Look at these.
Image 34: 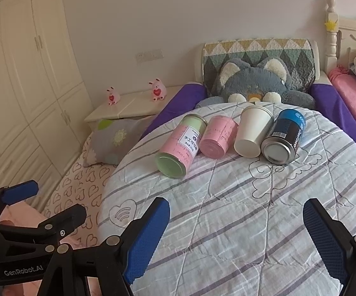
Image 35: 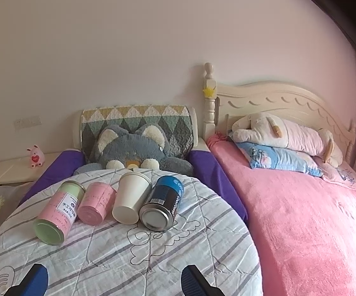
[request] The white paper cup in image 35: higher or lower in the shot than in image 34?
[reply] lower
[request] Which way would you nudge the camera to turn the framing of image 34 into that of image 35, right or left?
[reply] right
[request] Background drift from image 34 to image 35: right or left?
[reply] left
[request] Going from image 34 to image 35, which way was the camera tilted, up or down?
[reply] up
